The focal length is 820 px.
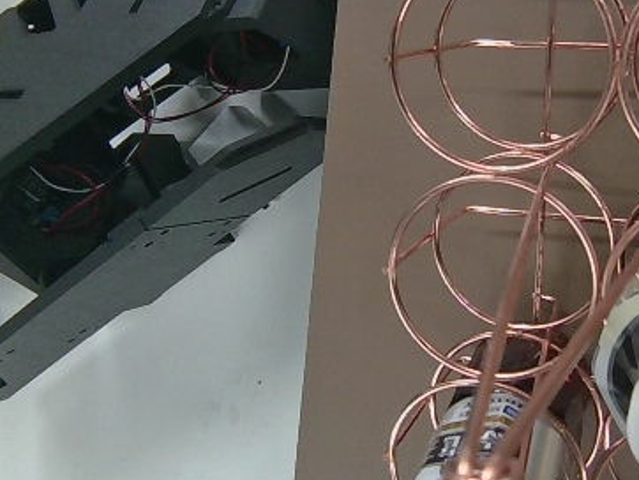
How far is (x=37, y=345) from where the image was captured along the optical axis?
62.1cm

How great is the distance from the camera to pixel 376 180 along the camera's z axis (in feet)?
1.583

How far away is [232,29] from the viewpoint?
0.474 m

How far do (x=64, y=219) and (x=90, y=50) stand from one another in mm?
134

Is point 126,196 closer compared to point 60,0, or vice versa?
point 60,0

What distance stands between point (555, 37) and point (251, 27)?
171mm

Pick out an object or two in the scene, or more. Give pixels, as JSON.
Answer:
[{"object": "copper wire basket", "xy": [505, 45]}]

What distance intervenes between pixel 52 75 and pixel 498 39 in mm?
265

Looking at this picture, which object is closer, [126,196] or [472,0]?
[472,0]

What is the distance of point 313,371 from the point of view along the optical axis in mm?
514

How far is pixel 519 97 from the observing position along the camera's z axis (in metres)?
0.441

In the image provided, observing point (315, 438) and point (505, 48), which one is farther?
point (315, 438)

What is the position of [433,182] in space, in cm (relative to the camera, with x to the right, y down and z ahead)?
(6.5, -3.3, 46.7)

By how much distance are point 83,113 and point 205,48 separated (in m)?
0.100

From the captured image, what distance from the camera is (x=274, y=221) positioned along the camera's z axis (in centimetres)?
63.2

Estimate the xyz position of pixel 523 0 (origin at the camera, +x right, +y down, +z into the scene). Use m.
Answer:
(0.111, -0.130, 0.434)

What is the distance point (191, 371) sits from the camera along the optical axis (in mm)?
681

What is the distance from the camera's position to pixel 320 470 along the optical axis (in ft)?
1.700
